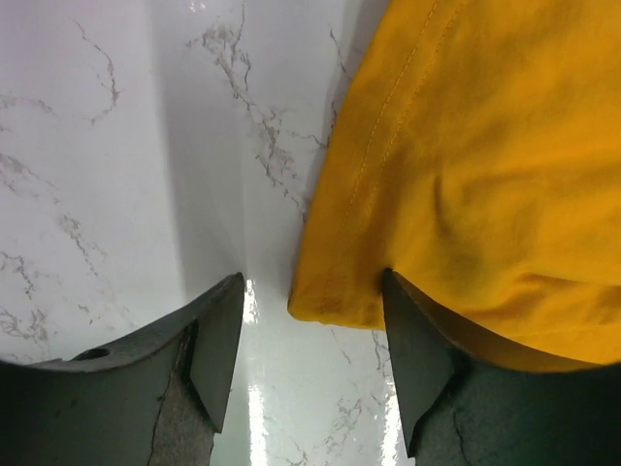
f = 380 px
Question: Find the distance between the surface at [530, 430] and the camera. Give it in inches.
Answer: 2.1 inches.

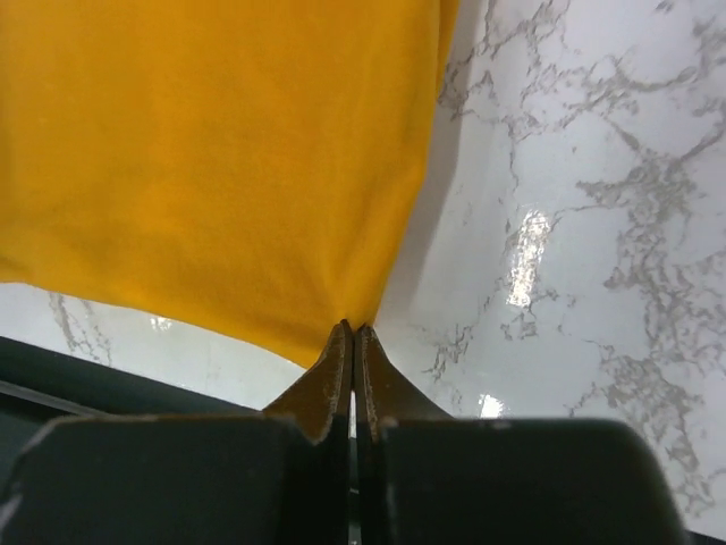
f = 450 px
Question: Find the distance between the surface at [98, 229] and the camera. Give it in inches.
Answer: 7.0 inches.

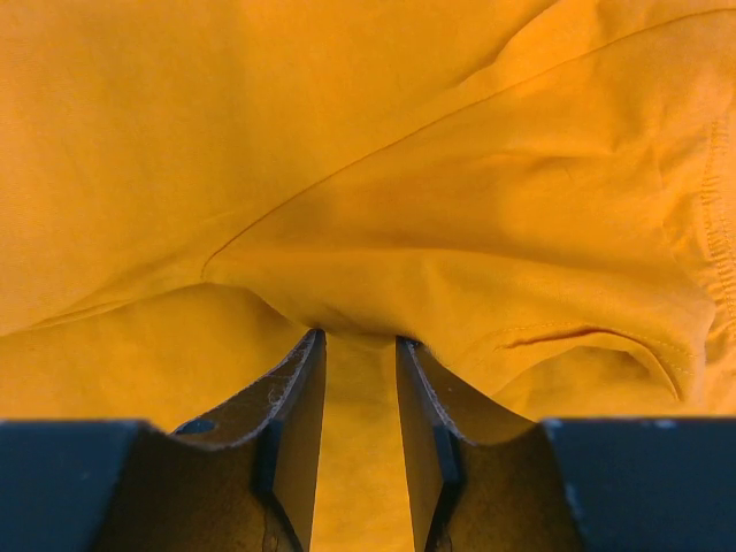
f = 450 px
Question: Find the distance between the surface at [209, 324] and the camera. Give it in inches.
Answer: 5.9 inches.

